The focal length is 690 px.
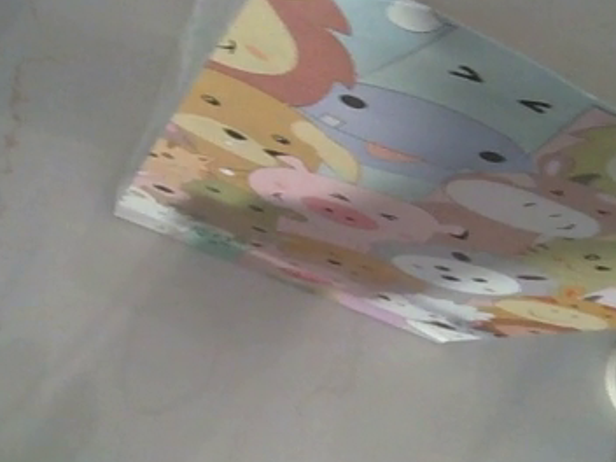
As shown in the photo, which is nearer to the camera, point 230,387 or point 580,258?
point 580,258

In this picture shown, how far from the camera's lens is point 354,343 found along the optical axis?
395mm

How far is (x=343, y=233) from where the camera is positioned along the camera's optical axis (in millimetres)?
263

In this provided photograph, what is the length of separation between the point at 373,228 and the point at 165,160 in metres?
0.077

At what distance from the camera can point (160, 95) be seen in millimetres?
370

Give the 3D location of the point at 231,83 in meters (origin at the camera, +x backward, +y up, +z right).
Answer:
(-0.168, 0.036, -0.019)

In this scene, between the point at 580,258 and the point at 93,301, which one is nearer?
the point at 580,258

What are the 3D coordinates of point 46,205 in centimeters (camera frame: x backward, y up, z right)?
(-34.1, 1.3, -13.3)

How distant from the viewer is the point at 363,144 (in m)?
0.182

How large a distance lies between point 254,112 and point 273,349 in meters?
0.217

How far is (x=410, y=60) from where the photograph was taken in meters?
0.140

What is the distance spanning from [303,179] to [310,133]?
0.115 feet

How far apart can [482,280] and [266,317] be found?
0.142 metres

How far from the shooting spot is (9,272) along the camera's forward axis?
328mm

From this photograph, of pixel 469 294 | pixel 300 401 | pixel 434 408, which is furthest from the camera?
pixel 434 408

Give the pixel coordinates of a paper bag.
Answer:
(424, 195)

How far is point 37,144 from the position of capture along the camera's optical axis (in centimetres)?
34.4

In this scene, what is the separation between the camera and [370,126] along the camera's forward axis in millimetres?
172
